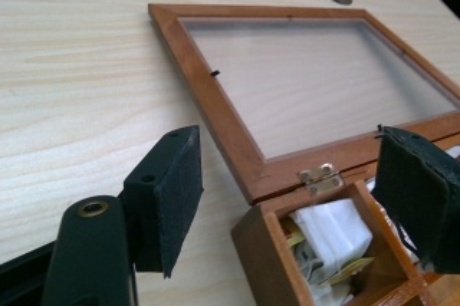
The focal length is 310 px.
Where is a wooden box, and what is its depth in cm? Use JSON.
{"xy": [304, 75], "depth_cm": 29.7}
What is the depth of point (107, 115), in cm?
20.3
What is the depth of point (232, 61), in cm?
27.2
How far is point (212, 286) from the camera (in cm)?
17.1
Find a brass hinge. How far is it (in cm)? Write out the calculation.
Position in the image: (322, 180)
Edge pixels: (318, 167), (325, 191)
Size in the image = sqrt((325 - 318)^2 + (191 - 167)^2) = 25 px
Actual size ≈ 1.4 cm
Depth = focal length * actual size / size in the image = 310 * 1.4 / 25 = 17.4 cm
